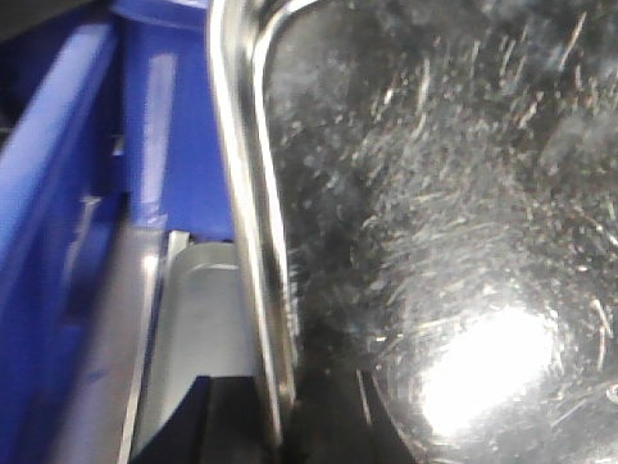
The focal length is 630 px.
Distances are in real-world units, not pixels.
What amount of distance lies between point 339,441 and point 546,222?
91 mm

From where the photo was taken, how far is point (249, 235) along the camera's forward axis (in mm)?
133

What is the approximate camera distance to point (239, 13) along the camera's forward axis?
132mm

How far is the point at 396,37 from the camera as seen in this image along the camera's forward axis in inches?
5.78

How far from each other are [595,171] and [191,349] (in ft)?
0.864

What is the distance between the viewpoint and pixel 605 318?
0.162 meters

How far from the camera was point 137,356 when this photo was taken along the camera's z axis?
1.154 ft

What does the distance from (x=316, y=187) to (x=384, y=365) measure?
0.143 ft

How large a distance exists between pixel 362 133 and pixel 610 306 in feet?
0.250

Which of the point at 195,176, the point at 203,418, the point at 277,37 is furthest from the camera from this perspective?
the point at 195,176

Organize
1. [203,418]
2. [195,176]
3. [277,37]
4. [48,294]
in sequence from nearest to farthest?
[203,418]
[277,37]
[48,294]
[195,176]

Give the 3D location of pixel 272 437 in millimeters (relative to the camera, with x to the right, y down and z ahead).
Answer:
(-5, 31, 95)

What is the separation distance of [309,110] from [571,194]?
0.222ft

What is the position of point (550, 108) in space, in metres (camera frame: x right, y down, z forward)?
(0.057, -0.029, 0.155)

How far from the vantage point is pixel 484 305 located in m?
0.153

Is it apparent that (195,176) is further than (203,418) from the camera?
Yes

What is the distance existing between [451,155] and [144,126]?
0.829 feet

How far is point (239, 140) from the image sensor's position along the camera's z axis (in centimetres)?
13.7

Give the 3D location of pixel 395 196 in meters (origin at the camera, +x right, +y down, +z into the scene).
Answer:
(0.020, -0.008, 0.150)

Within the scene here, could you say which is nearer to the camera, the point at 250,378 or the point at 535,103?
the point at 250,378

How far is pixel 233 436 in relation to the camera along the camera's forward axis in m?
0.092

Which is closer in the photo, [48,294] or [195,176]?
[48,294]

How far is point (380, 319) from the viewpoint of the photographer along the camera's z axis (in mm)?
146
